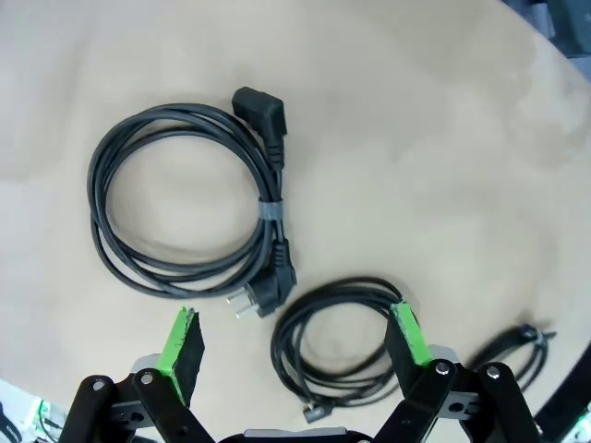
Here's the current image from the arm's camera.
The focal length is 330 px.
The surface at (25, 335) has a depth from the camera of 27.8 centimeters.
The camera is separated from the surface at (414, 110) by 23.9 centimeters.
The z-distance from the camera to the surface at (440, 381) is 8.7 centimeters.
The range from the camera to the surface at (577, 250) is 31.3 centimeters.
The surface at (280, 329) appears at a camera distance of 28.1 centimeters.
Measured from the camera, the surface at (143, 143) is 22.3 centimeters away.
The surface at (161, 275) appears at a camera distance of 25.3 centimeters.
